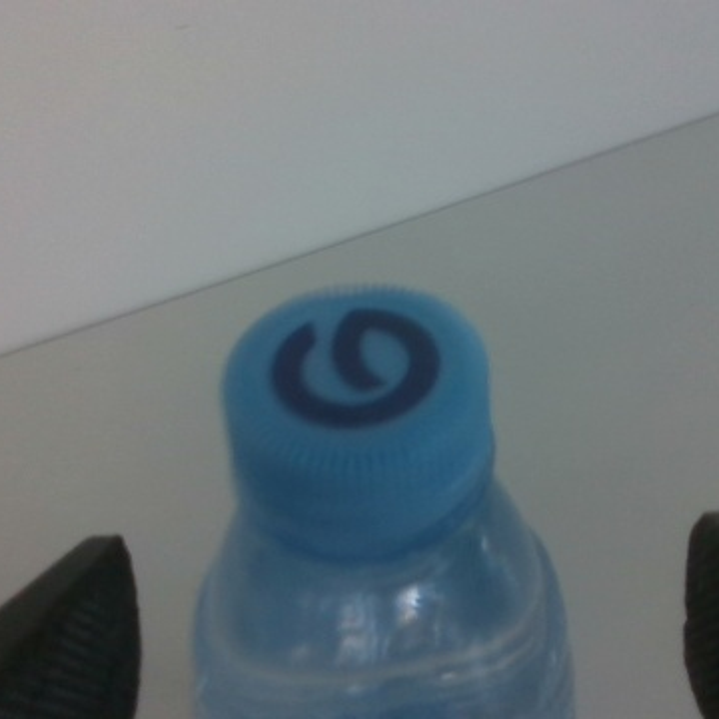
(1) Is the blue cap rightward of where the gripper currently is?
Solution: no
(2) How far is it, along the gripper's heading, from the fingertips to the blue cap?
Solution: ~8.5 inches
